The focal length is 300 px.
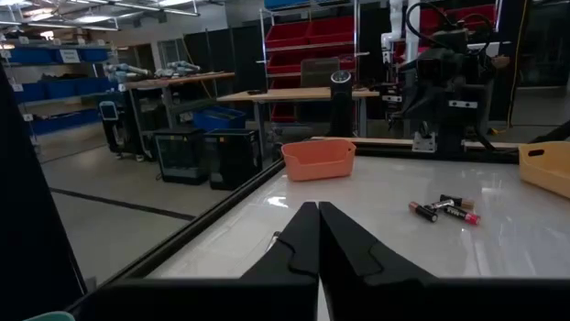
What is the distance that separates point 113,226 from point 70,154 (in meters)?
2.954

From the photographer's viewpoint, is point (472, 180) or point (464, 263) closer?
point (464, 263)

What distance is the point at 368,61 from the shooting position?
351.4cm

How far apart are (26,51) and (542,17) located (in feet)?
23.167

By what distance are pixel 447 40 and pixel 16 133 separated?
1459mm

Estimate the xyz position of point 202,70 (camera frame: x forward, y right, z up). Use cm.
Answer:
(460.0, -127.7, 139.2)

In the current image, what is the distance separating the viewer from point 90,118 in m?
4.790

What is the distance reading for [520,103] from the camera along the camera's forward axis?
4.063m

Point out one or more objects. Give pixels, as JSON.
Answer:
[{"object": "red bin", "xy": [318, 159]}]

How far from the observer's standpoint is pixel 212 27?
15.559ft

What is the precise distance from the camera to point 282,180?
64.1 cm

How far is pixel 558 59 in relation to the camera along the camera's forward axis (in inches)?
155.06

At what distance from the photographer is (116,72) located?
11.741 ft

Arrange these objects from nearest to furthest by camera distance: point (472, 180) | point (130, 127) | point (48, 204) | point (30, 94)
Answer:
point (472, 180) < point (48, 204) < point (130, 127) < point (30, 94)

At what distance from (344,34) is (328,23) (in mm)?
243

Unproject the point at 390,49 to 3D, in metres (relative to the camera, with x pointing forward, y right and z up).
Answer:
(2.539, 0.910, 0.955)

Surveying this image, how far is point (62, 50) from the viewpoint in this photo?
4507 mm

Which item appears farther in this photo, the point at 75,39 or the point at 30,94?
the point at 75,39
